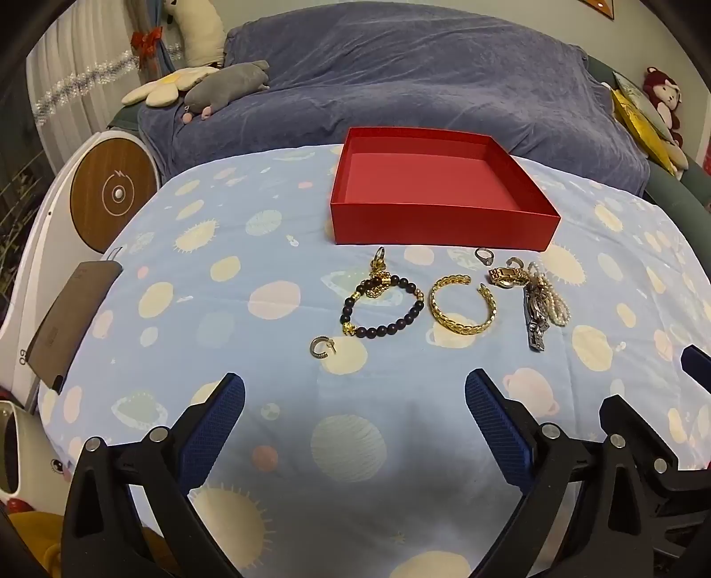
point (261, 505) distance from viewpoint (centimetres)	13
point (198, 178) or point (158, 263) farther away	point (198, 178)
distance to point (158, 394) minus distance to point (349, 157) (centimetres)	-21
